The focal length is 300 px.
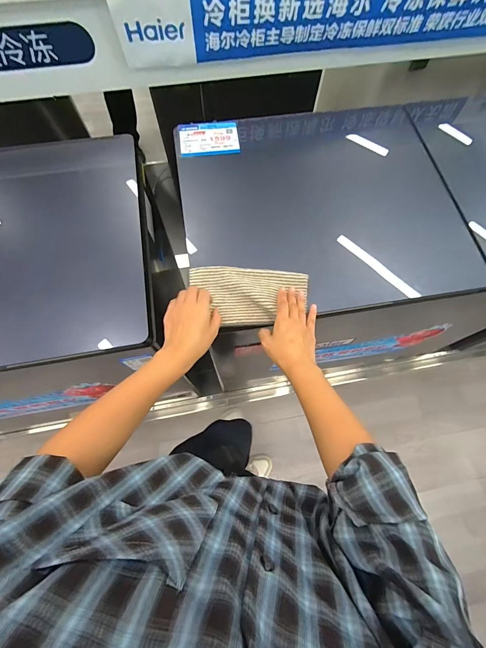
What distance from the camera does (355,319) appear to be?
133.8cm

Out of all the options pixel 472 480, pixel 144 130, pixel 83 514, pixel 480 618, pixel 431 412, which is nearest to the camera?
pixel 83 514

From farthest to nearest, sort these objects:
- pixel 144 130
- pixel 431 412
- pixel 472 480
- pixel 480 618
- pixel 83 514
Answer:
pixel 144 130 → pixel 431 412 → pixel 472 480 → pixel 480 618 → pixel 83 514

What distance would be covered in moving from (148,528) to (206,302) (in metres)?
0.32

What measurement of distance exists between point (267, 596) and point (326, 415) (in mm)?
203

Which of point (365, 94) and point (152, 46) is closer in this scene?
point (152, 46)

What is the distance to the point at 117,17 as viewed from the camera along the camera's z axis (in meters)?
0.65

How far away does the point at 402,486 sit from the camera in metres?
0.29

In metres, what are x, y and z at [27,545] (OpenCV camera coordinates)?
(-0.154, 0.158, 0.212)

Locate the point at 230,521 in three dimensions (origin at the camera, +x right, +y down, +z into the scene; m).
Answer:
(-0.011, 0.173, 0.261)

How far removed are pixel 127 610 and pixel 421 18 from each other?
1.23m

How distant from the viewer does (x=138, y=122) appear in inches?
75.70

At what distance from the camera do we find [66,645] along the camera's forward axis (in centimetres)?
15.3

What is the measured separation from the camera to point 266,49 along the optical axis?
772mm

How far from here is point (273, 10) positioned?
0.68 meters

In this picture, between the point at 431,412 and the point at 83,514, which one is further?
the point at 431,412

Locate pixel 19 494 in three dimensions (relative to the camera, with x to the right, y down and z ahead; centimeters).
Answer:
(-21.0, 16.1, 28.0)

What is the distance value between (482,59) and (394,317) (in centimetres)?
104.1

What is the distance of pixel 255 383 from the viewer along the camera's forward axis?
1.52 meters

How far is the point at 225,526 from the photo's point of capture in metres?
0.25

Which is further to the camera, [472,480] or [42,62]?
[472,480]

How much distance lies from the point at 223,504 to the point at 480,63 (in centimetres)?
175.5

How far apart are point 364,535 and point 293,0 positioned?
1013 millimetres
